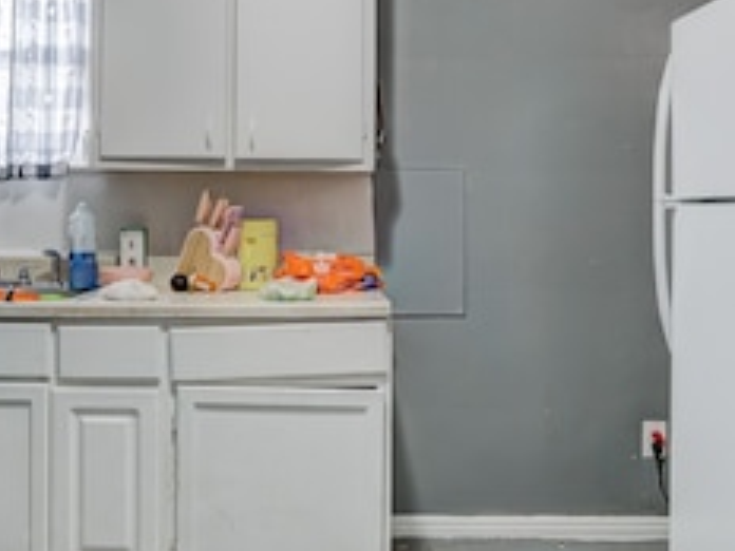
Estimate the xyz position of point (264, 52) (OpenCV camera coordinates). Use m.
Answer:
(-0.32, -0.68, 2.63)

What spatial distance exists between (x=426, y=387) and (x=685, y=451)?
100cm

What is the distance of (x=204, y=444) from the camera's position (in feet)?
7.87

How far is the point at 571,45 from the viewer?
306cm

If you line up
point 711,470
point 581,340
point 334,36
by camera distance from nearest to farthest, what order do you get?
point 711,470 < point 334,36 < point 581,340

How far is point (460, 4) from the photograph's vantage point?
3.02m

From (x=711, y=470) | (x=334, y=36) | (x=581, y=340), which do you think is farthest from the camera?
(x=581, y=340)

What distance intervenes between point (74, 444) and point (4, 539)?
1.02 feet

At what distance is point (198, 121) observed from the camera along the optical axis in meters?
2.65

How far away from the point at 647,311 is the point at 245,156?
147 cm

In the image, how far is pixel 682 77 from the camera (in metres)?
2.22

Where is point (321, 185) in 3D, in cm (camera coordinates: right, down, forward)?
(-16, -31, 296)

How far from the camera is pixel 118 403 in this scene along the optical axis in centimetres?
239

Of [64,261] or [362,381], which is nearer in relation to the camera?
[362,381]

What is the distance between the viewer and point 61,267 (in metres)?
2.86

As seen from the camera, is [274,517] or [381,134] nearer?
[274,517]

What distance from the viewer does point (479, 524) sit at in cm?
311

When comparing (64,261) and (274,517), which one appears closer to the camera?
(274,517)

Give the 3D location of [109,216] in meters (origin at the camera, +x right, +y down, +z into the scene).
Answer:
(-0.88, -0.21, 2.97)

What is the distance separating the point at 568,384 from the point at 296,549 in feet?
3.82

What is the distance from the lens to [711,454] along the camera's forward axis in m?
2.13

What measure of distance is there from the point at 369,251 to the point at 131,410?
982 millimetres

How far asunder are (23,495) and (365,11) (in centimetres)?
168
